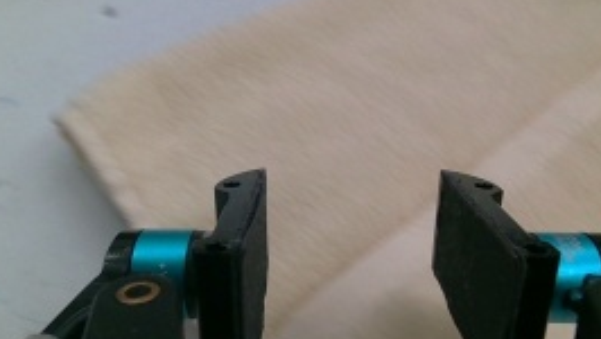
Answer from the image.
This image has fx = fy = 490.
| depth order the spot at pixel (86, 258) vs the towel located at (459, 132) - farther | The towel located at (459, 132). |
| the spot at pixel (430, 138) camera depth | 8 inches. |
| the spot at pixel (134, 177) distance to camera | 6 inches. |
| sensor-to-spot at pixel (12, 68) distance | 7 inches. |
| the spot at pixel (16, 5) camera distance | 8 inches. |
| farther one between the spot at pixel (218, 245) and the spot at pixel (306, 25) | The spot at pixel (306, 25). |
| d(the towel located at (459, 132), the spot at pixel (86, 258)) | 6 inches. |
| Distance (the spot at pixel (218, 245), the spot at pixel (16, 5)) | 7 inches. |
